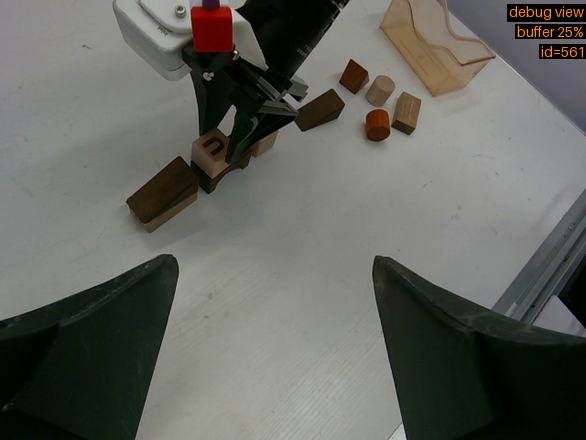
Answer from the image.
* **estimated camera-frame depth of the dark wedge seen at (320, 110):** 45.0 cm
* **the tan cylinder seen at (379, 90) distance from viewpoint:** 47.8 cm
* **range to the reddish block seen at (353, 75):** 48.2 cm
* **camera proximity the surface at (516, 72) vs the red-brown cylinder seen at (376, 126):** The red-brown cylinder seen at (376, 126)
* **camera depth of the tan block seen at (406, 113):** 48.7 cm
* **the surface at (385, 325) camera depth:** 13.0 cm
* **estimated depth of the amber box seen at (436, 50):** 50.6 cm
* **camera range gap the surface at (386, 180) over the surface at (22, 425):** 38.0 cm
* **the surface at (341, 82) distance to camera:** 49.7 cm
